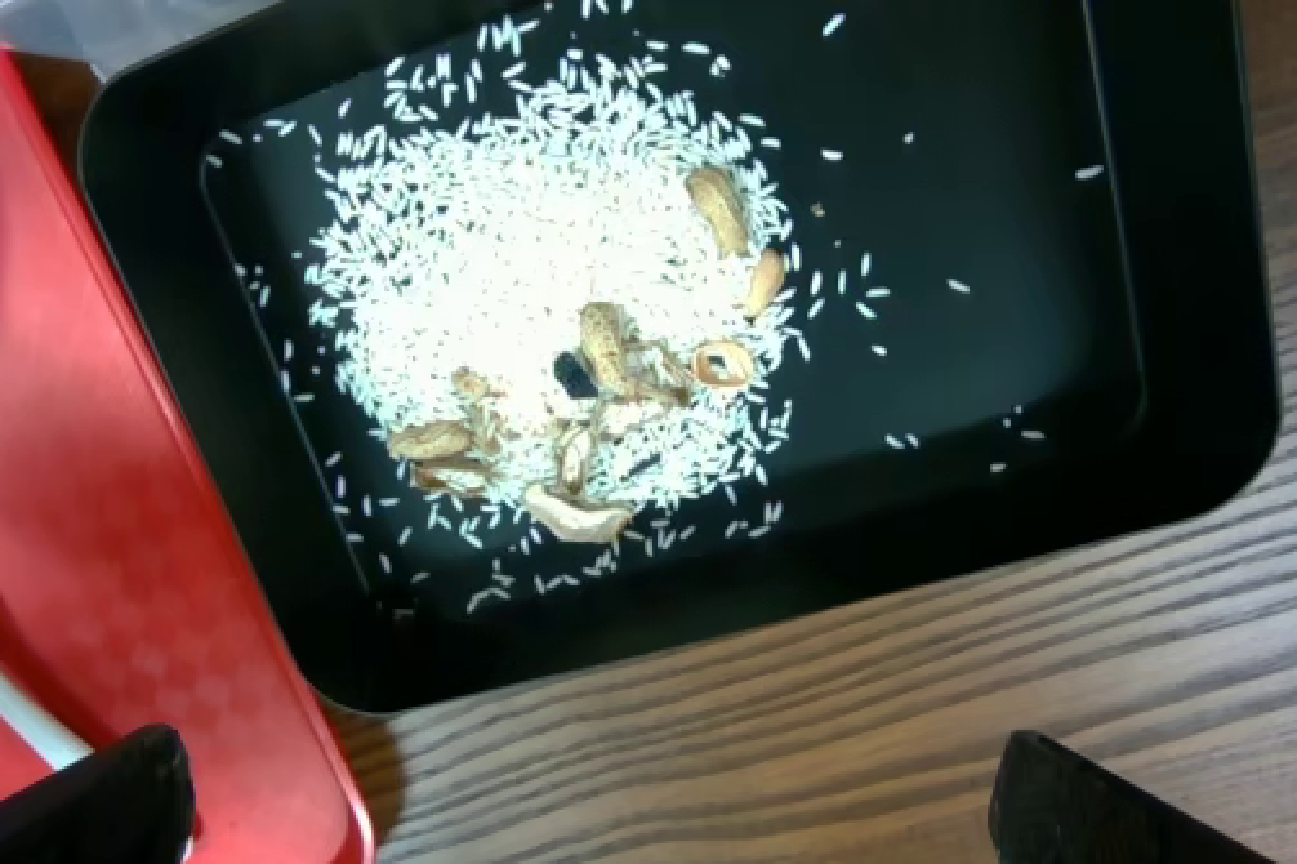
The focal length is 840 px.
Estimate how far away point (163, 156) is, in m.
0.232
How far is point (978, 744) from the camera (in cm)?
27.6
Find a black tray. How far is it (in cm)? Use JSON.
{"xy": [1099, 349], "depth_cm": 23.6}
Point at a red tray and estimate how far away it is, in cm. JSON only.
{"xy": [16, 468], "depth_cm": 28.0}
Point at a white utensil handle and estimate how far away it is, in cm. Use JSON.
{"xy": [50, 738], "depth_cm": 29.8}
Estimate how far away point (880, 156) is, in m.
0.227
